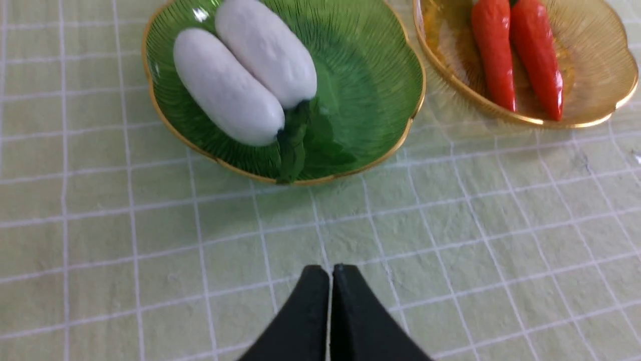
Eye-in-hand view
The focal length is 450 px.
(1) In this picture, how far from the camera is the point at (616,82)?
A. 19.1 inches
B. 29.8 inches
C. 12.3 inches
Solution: A. 19.1 inches
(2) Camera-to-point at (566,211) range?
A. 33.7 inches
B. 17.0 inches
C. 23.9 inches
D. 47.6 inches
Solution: B. 17.0 inches
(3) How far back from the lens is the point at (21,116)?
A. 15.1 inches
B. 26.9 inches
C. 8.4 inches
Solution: A. 15.1 inches
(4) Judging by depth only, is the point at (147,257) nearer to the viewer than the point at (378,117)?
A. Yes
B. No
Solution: A. Yes
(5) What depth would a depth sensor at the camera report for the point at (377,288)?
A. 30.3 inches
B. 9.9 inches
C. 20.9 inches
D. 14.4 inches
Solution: D. 14.4 inches
